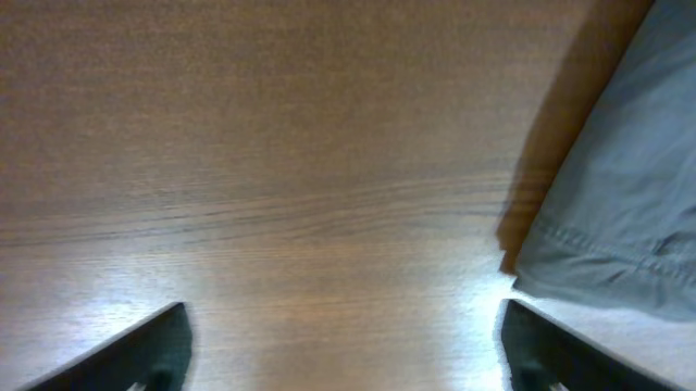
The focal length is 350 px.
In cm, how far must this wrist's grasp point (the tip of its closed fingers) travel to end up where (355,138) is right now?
16.9

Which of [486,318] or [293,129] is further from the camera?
[486,318]

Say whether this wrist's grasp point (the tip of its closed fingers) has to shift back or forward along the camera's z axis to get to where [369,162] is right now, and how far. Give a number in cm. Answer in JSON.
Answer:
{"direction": "forward", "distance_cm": 15.8}

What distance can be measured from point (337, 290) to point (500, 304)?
5.53 inches

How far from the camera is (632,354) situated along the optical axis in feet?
1.075

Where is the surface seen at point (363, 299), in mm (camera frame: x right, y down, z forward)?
(12, 85, 292)

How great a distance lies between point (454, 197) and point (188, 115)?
0.644 ft

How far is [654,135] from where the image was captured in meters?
0.226

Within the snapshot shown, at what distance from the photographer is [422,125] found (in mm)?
246

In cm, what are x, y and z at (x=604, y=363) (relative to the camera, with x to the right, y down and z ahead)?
(4.5, 2.9, 6.1)

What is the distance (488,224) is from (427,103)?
10.6 centimetres

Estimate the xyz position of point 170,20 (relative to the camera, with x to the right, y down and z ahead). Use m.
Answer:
(-0.110, -0.109, 0.216)

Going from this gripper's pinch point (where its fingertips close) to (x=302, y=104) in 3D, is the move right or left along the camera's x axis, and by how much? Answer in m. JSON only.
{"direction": "left", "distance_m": 0.030}

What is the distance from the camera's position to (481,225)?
0.899 feet

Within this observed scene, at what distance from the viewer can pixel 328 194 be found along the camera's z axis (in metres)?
0.260

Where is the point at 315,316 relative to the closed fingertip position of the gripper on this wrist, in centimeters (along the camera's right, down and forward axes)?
(-2.7, 6.7, 19.9)

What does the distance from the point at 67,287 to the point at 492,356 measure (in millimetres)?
362

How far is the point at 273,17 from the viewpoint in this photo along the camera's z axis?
21.9 centimetres

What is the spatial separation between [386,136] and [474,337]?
0.648 feet

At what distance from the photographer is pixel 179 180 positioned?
0.250 metres

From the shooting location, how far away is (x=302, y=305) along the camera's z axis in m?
0.291

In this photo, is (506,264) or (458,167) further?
(506,264)

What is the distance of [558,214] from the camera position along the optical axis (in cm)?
24.5

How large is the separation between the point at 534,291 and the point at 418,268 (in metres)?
0.089
